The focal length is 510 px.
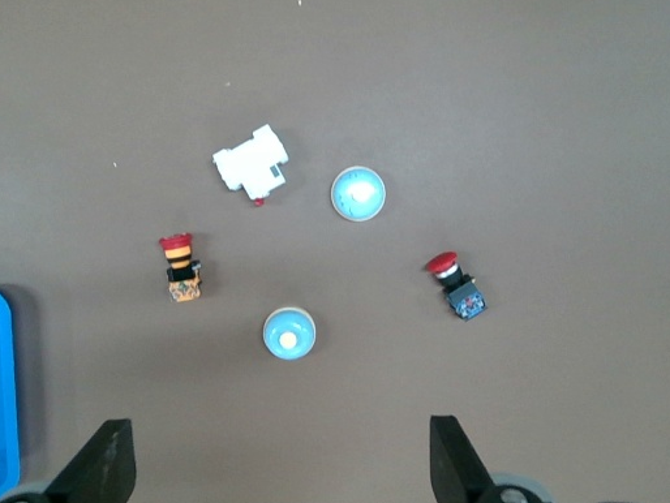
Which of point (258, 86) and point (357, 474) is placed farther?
point (357, 474)

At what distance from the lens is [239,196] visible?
60.4 cm

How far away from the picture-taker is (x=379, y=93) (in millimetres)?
598

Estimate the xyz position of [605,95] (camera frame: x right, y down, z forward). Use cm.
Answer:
(32.2, -18.6, 60.6)

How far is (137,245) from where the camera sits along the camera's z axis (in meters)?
0.60

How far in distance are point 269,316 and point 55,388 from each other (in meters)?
0.29

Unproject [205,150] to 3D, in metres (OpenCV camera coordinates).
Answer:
(-0.156, -0.121, 0.597)

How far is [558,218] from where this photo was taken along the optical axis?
0.62 metres

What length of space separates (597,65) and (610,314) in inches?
11.84

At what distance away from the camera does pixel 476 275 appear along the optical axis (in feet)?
2.04

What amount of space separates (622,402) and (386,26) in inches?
21.42

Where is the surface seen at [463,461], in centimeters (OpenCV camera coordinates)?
(3.1, 5.1, 12.3)

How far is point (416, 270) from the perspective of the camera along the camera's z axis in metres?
0.62

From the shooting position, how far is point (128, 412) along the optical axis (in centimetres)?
62.3

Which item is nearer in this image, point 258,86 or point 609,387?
point 258,86

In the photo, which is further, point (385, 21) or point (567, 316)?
point (567, 316)

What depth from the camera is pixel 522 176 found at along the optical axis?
61.2cm

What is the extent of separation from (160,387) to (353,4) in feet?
1.71

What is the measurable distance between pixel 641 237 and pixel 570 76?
8.43 inches

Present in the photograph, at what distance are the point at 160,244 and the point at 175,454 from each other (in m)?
0.27

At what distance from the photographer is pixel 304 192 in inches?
23.87
